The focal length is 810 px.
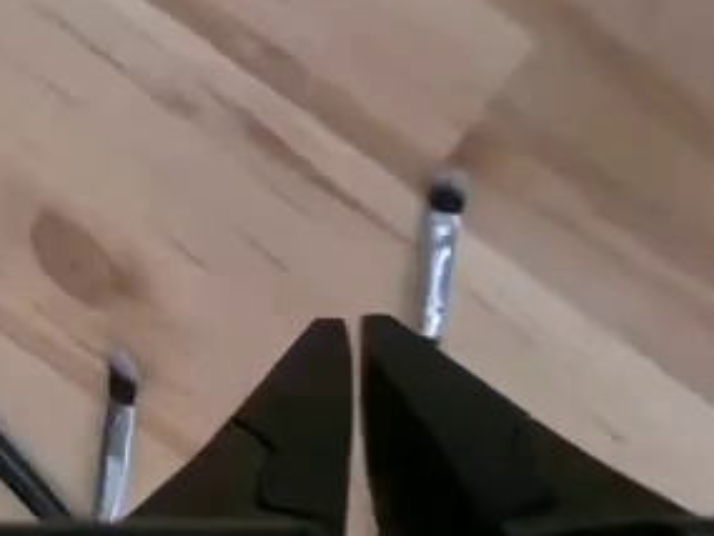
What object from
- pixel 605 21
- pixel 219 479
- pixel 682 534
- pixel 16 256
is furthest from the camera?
pixel 16 256

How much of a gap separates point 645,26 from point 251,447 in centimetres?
14.4

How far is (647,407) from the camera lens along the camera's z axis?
0.663ft

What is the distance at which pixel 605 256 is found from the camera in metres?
0.19

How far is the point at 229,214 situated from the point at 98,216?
0.03 meters

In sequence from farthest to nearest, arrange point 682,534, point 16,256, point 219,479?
point 16,256 → point 219,479 → point 682,534

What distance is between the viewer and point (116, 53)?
0.18 m

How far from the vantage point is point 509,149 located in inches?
7.31

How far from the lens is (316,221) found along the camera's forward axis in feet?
0.64

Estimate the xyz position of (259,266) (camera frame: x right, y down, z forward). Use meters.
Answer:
(-0.024, -0.001, 0.198)

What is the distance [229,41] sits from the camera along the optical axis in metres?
0.18

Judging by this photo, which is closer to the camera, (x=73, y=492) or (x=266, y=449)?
(x=266, y=449)

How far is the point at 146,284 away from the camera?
0.20 meters

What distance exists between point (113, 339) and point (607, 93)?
133 mm

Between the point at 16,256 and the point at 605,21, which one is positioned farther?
the point at 16,256

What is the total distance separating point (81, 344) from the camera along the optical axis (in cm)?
20.8

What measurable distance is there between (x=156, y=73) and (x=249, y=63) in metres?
0.02

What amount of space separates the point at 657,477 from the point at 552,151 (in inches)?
3.34

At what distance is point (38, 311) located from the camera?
0.21 m

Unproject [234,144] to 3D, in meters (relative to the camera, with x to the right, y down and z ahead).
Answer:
(-0.029, -0.029, 0.189)

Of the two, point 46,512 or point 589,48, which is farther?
point 46,512

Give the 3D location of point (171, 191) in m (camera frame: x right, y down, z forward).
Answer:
(-0.045, -0.019, 0.194)

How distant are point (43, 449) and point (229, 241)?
0.08m
